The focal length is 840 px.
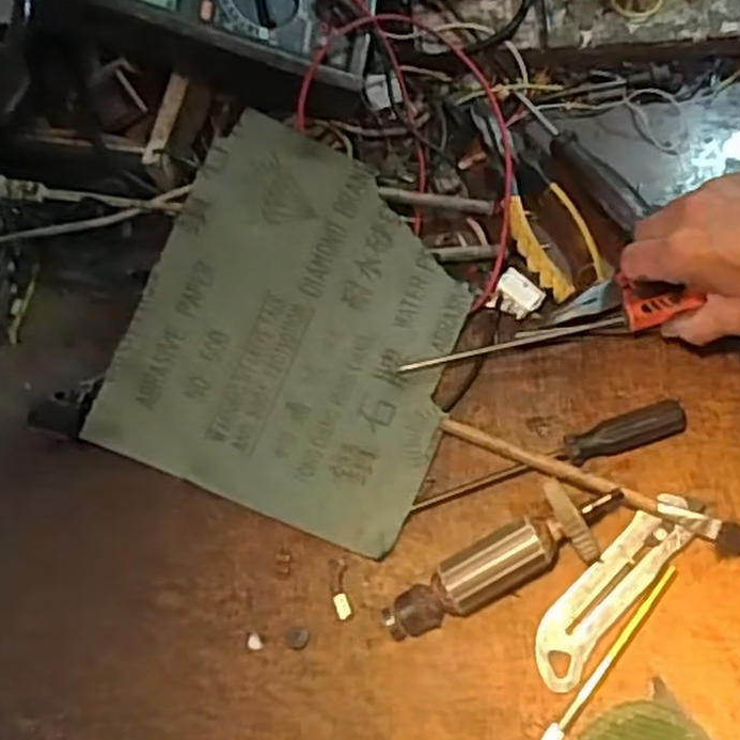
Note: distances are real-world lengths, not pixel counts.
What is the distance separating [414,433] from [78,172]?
0.29 m

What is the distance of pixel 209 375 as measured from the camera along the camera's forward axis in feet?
1.75

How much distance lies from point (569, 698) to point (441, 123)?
1.255 ft

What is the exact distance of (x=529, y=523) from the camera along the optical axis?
466mm

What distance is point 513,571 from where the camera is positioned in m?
0.47

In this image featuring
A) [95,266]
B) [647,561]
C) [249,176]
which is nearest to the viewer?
[647,561]

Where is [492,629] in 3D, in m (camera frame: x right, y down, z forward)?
(0.072, 0.150, 0.481)

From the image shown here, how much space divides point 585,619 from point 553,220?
0.26m

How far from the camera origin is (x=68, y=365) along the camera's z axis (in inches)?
22.03

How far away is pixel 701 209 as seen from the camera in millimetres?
445

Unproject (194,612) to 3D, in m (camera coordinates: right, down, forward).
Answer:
(-0.100, 0.141, 0.504)

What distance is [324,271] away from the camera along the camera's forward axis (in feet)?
1.76

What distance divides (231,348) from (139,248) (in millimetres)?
104

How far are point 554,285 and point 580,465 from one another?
11.5 cm

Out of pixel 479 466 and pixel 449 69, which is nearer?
pixel 479 466

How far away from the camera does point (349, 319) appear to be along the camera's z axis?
536 millimetres

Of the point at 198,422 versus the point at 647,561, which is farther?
the point at 198,422

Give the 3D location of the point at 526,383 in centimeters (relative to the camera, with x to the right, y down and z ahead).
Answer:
(10.1, 0.9, 52.5)

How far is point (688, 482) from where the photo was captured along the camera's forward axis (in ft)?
1.63

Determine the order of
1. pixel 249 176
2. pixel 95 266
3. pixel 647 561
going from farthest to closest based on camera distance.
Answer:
pixel 95 266 > pixel 249 176 > pixel 647 561

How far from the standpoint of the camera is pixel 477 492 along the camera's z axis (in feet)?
1.66

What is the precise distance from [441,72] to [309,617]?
37.4 centimetres
